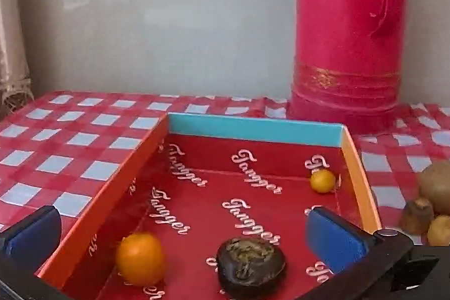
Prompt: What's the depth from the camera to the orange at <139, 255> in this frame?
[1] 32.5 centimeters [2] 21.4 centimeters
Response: 2

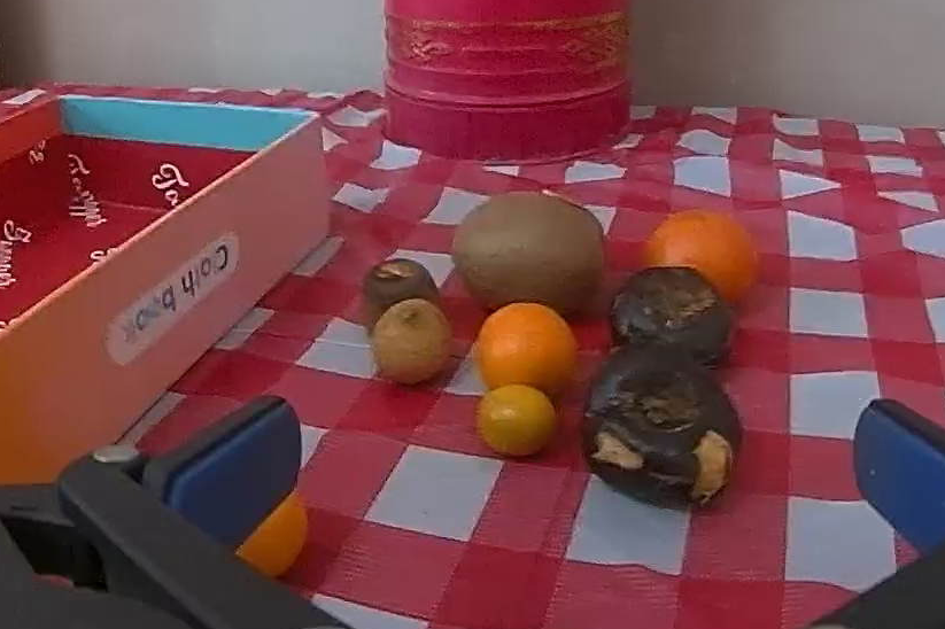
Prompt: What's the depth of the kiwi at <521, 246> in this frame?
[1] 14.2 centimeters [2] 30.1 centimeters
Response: 2

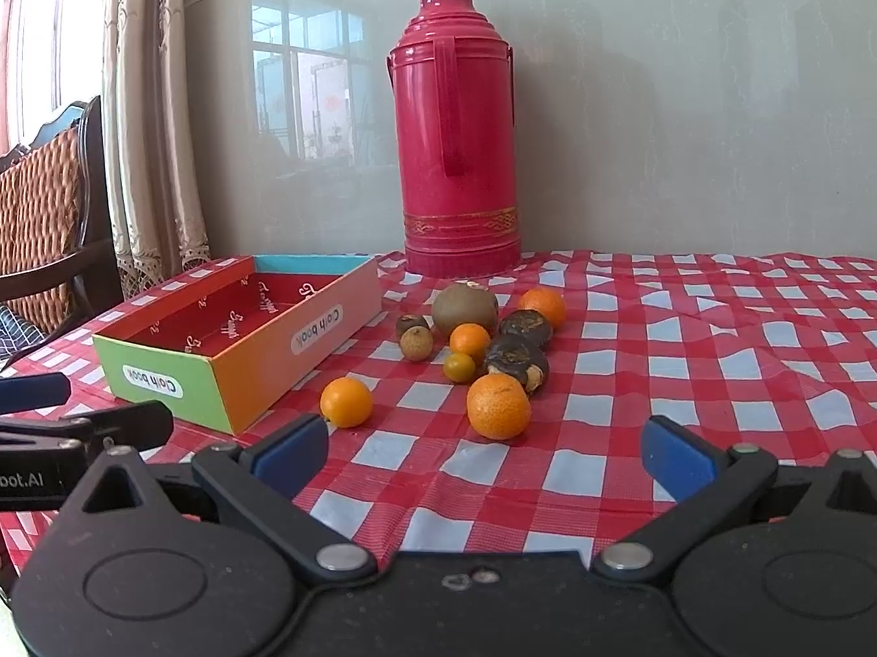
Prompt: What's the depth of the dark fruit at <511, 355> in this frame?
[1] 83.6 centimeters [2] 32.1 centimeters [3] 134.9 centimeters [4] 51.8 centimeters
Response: 2

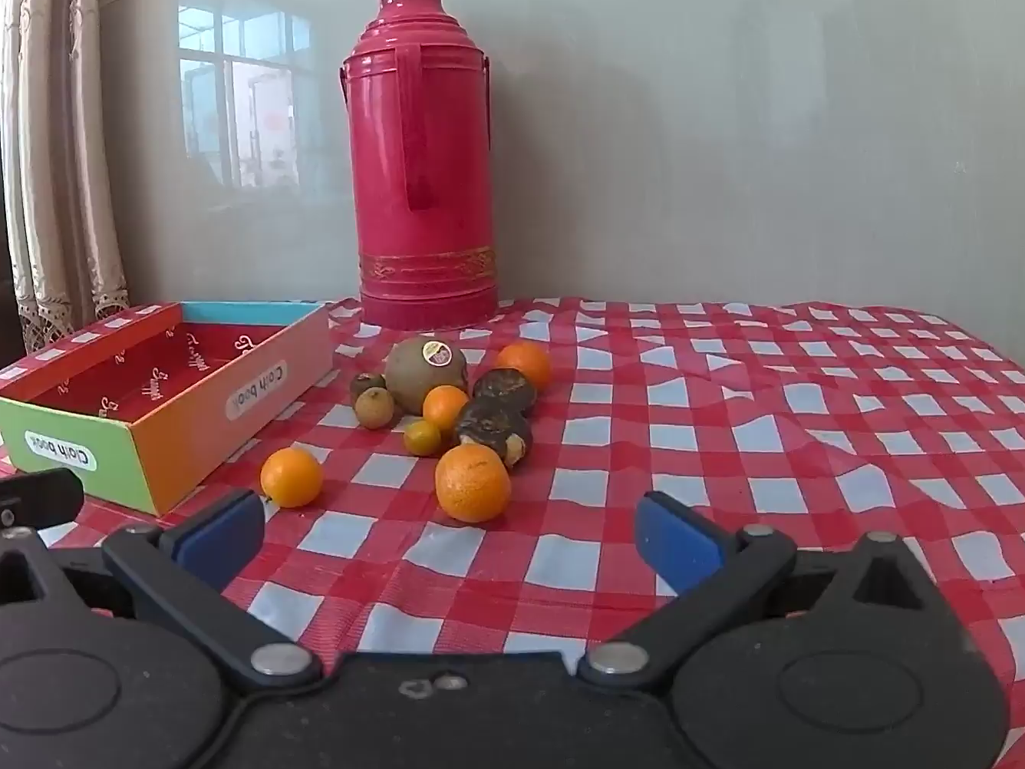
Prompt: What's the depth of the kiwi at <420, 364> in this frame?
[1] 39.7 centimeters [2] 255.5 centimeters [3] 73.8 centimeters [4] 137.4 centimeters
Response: 1

